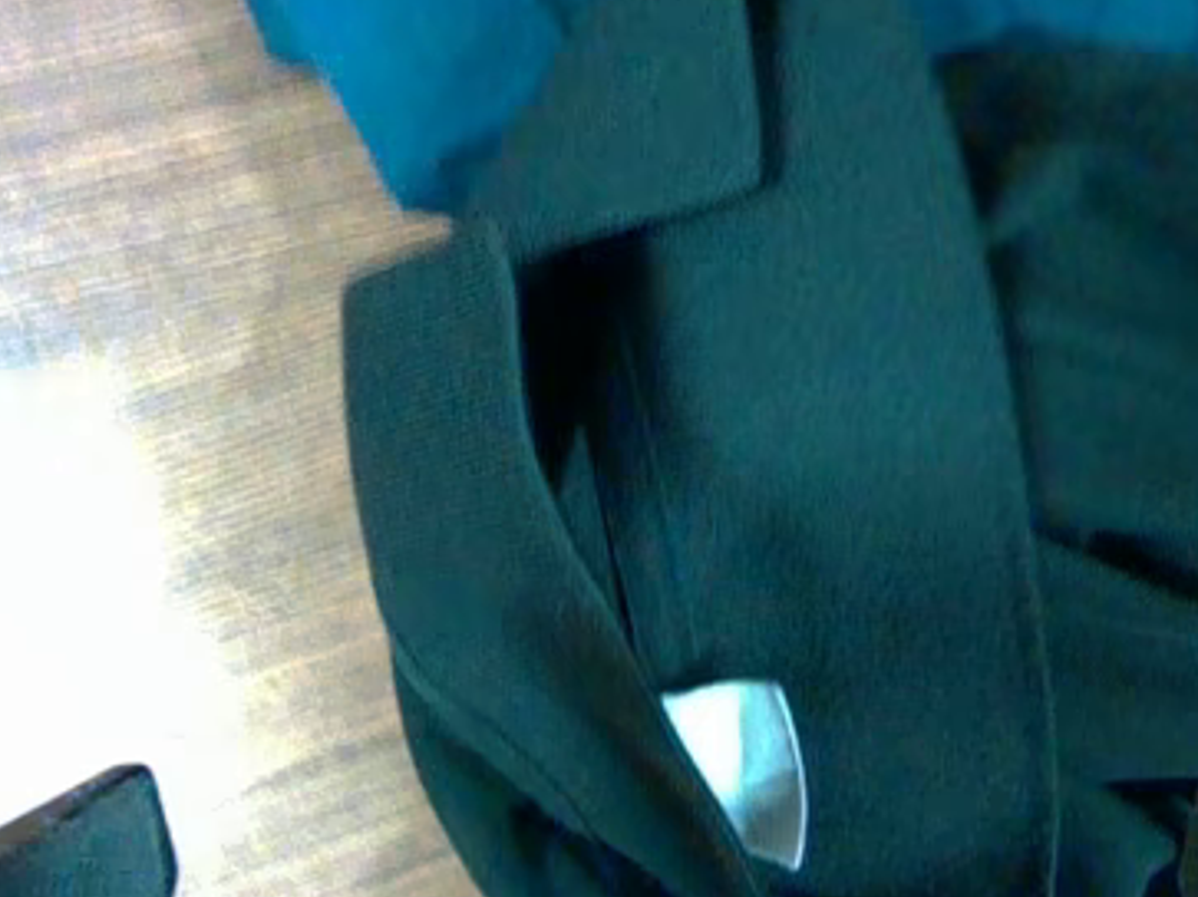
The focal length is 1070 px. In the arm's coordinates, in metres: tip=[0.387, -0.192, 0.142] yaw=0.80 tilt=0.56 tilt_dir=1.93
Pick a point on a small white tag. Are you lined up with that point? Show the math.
Small white tag: at (731, 717)
Where the gripper would land: (612, 729)
Error right in the picture ≈ 0.023 m
Error up in the picture ≈ -0.004 m
Picture right, in the arm's axes = (cos(yaw), sin(yaw)) = (cos(0.80), sin(0.80)) = (0.697, 0.717)
Picture up, in the arm's axes = (-sin(yaw), cos(yaw)) = (-0.717, 0.697)
Move = error right * picture right + error up * picture up = 0.023 * (0.697, 0.717) + (-0.004) * (-0.717, 0.697) = (0.019, 0.014) m
New position = tip + move = (0.387, -0.192) + (0.019, 0.014) = (0.406, -0.178) m
Length of the move = sqrt(0.019^2 + 0.014^2) = 0.024 m
Lined up (within 0.02 m)? 0.024 >= 0.02, so no
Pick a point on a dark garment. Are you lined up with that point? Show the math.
Dark garment: at (1001, 397)
Where the gripper would land: (612, 729)
Error right in the picture ≈ 0.058 m
Error up in the picture ≈ 0.045 m
Picture right, in the arm's axes = (cos(yaw), sin(yaw)) = (cos(0.80), sin(0.80)) = (0.697, 0.717)
Picture up, in the arm's axes = (-sin(yaw), cos(yaw)) = (-0.717, 0.697)
Move = error right * picture right + error up * picture up = 0.058 * (0.697, 0.717) + 0.045 * (-0.717, 0.697) = (0.008, 0.073) m
New position = tip + move = (0.387, -0.192) + (0.008, 0.073) = (0.395, -0.119) m
Length of the move = sqrt(0.008^2 + 0.073^2) = 0.073 m
Lined up (within 0.02 m)? 0.073 >= 0.02, so no
